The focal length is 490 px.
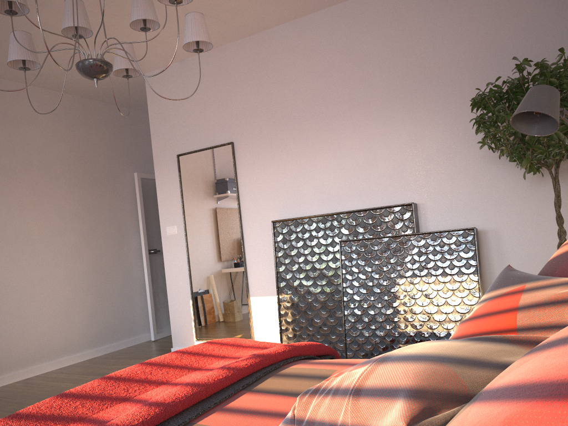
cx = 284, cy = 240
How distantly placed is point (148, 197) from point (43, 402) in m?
4.85

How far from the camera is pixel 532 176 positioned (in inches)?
131

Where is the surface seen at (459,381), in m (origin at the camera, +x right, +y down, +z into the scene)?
(0.29, 0.23, 0.81)

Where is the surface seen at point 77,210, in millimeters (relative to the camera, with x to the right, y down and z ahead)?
(-2262, -324, 5391)

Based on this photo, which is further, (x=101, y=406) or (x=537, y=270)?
(x=537, y=270)

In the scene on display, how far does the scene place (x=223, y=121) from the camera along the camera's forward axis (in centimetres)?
459

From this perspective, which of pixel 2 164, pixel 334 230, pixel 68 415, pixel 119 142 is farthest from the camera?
pixel 119 142

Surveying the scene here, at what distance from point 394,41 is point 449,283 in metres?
1.87

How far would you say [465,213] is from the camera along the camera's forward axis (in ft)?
11.7

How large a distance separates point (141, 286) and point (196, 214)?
1.78m

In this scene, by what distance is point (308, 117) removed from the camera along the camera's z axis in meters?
4.15

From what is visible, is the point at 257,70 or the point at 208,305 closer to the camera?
the point at 257,70

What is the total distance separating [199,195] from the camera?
188 inches

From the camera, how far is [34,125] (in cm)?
504

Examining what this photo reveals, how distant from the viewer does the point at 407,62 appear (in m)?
3.71

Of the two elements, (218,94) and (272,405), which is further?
(218,94)

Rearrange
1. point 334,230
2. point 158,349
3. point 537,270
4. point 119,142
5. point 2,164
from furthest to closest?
point 119,142 → point 158,349 → point 2,164 → point 334,230 → point 537,270

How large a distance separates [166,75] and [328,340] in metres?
3.04

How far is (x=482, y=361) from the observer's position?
905mm

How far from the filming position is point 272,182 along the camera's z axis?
436 cm

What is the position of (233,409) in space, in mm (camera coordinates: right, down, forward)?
(-160, 539, 1566)

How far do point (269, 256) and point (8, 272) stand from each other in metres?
2.50

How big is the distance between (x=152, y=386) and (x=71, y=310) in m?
3.87
